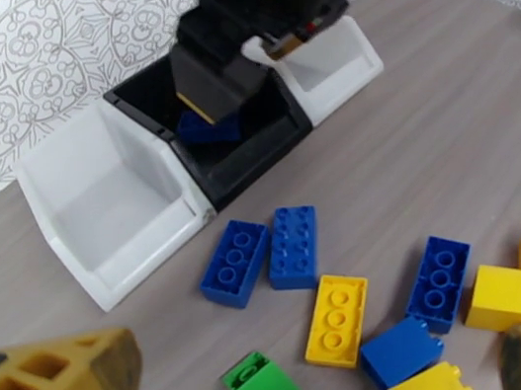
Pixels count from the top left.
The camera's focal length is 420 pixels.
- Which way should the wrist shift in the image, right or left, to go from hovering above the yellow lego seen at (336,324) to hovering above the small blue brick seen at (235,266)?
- left
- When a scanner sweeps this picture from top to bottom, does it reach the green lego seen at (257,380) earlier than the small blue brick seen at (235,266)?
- no
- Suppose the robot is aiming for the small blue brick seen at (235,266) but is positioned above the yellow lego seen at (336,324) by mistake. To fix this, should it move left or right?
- left
